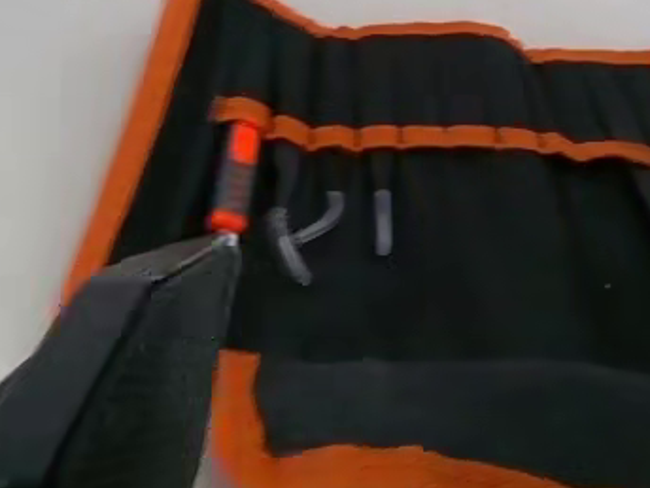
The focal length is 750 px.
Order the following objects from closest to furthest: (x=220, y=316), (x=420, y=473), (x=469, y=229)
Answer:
(x=220, y=316), (x=420, y=473), (x=469, y=229)

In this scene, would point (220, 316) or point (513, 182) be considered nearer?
point (220, 316)

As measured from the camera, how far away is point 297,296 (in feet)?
0.665

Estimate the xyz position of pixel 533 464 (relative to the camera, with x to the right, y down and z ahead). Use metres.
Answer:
(0.045, 0.047, 0.160)

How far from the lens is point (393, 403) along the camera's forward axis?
0.171 metres

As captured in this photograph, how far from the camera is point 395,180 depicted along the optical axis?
231 mm

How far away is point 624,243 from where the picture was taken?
8.82 inches

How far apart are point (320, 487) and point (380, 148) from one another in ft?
0.385

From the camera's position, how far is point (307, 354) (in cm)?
18.9

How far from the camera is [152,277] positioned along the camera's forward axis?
0.078 meters

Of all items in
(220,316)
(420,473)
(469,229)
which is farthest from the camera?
(469,229)

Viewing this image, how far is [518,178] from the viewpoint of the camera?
0.764ft

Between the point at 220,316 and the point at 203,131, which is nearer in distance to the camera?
the point at 220,316

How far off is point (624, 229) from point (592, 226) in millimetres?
11

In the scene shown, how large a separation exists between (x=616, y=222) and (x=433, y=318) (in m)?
0.076

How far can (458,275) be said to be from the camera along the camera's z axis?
0.683 ft

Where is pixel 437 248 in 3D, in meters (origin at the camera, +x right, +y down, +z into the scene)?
(0.033, 0.001, 0.215)

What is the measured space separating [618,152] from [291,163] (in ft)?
0.367

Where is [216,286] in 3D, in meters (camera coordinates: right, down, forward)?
(-0.013, 0.005, 0.094)

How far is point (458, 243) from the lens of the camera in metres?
0.216

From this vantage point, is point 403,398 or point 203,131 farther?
point 203,131

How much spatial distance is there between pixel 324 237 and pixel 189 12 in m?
0.105

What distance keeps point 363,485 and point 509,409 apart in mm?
39
